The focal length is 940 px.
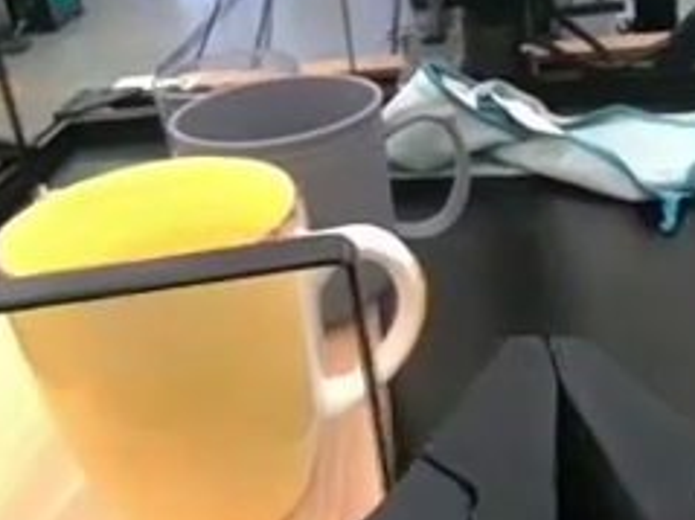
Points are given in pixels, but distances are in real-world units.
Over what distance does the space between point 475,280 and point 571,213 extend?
0.305ft

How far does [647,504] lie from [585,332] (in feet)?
1.308

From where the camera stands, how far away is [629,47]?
2.634 ft

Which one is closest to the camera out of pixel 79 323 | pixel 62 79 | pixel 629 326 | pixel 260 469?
pixel 79 323

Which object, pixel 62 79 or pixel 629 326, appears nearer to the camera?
pixel 629 326

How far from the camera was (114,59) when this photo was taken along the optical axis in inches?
134.62

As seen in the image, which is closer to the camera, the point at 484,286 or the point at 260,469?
the point at 260,469

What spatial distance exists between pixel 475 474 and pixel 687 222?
1.631 ft

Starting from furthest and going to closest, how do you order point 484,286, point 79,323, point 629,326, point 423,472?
point 484,286
point 629,326
point 79,323
point 423,472

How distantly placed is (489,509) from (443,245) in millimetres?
490

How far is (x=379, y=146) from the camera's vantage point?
0.394m

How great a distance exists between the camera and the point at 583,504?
3.25 inches

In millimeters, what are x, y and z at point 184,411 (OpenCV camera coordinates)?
(-43, 41, 263)

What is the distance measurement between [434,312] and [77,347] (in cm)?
26.7

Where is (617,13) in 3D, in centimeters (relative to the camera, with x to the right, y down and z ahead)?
(29.7, -27.1, 99.7)

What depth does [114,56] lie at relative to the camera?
134.61 inches

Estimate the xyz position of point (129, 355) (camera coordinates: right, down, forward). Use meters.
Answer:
(-0.054, 0.024, 0.250)

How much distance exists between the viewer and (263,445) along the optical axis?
282mm

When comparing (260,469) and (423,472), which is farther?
(260,469)

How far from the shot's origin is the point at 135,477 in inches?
11.03

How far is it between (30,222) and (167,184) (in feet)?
0.137

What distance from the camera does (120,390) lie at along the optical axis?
0.843 ft

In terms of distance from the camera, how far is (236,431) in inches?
10.75
